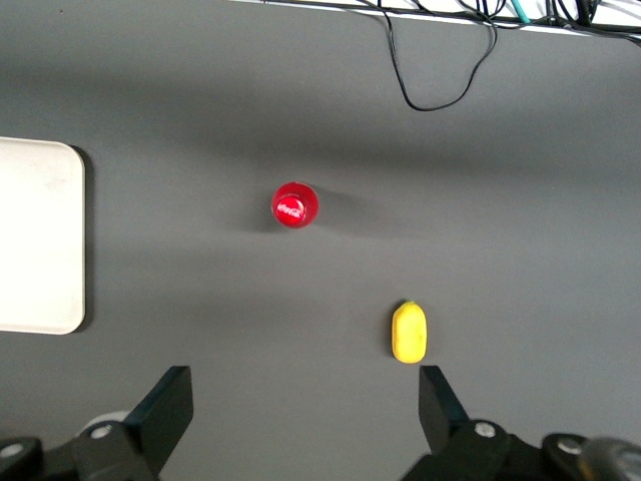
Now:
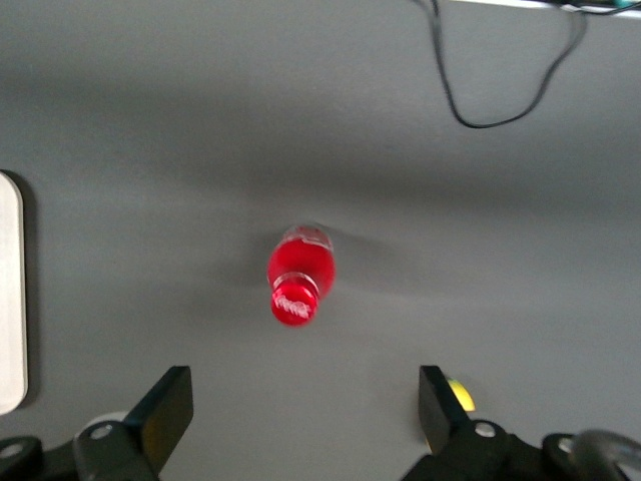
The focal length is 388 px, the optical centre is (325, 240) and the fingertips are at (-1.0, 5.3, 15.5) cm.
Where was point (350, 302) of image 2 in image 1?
[330, 242]
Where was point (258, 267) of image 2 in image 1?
[261, 216]
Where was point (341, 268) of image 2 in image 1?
[323, 215]
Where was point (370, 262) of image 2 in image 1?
[345, 211]
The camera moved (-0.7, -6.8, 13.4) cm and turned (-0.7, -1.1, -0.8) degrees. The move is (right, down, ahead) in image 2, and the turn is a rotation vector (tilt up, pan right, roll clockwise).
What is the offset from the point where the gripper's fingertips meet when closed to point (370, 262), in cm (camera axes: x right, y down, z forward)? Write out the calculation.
Same point in image 1: (345, 211)
Lens distortion: small
Without the rotation = (345, 211) rotated by (0.7, 1.1, 0.8) degrees = (353, 207)
Disparity in y = 207 − 262 = -55 px
Pixels from centre = 207 − 240 = -33 px
Depth = (focal length × move down − pixels from centre × move ahead) / disparity = (388 × (-6.8) − (-33) × 13.4) / (-55) = (-2638.4 − (-442.2)) / (-55) = -2196.2 / (-55) = 39.9 cm
Right of the camera = (x − centre x) × depth / focal length = (370 − 325) × 39.9 / 388 = 4.6 cm
Down from the camera = (y − centre y) × depth / focal length = (262 − 240) × 39.9 / 388 = 2.3 cm
Offset = (right, down, depth) − fingertips = (4.6, 2.3, 39.9) − (-1.0, 5.3, 15.5) = (5.6, -3.0, 24.4) cm
Between the fingers? no
